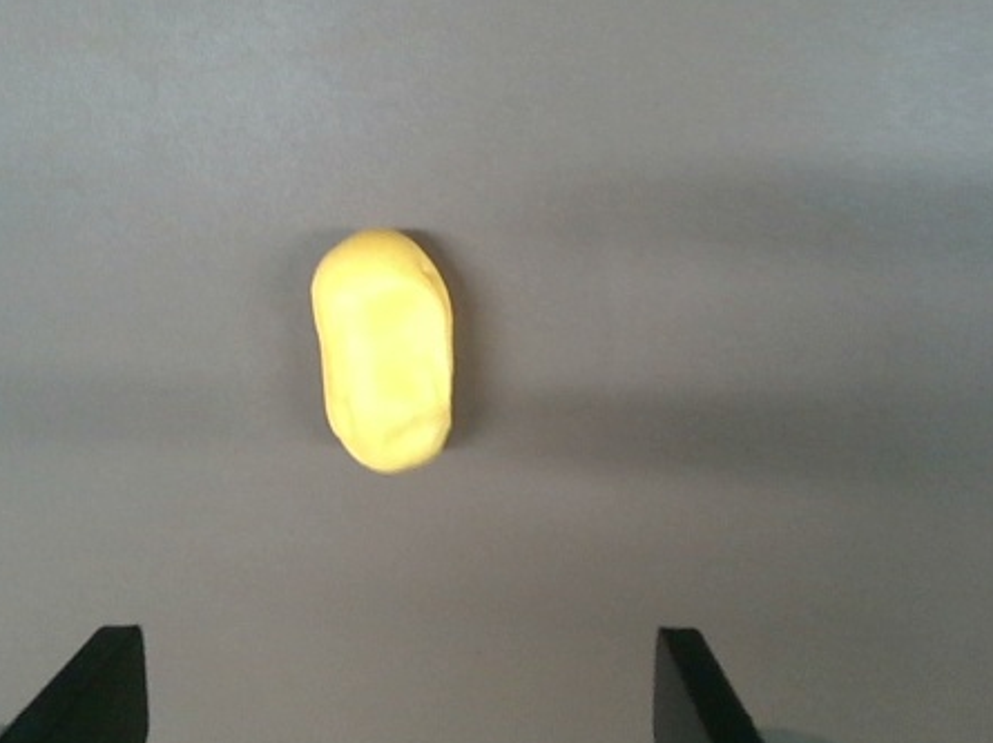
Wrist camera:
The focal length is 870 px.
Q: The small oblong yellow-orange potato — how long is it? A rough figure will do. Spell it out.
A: four inches
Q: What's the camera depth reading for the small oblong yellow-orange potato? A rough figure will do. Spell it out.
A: twelve inches
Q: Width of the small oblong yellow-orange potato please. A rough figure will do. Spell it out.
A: two inches
